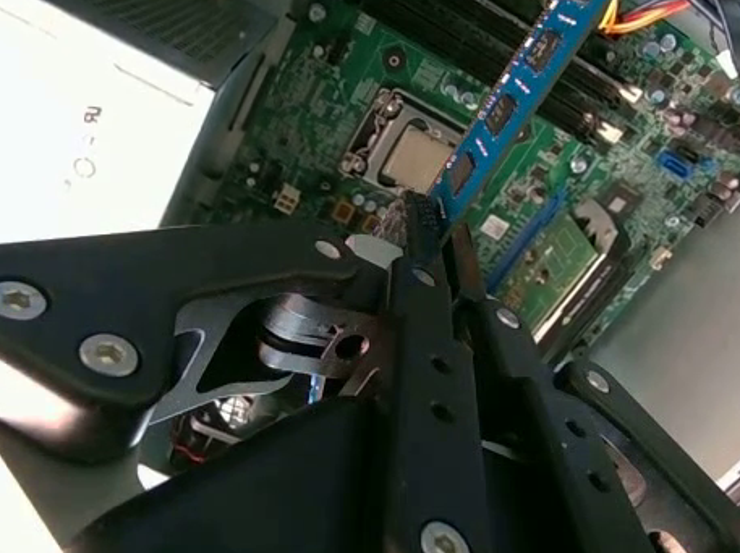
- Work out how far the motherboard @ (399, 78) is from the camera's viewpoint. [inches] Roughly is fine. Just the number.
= 13
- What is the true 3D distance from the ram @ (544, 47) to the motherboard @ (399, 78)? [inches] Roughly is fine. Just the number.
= 7
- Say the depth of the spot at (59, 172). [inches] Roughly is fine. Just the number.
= 8
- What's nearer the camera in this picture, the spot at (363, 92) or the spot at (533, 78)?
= spot at (533, 78)
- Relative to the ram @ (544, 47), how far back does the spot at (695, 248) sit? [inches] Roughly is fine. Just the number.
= 8
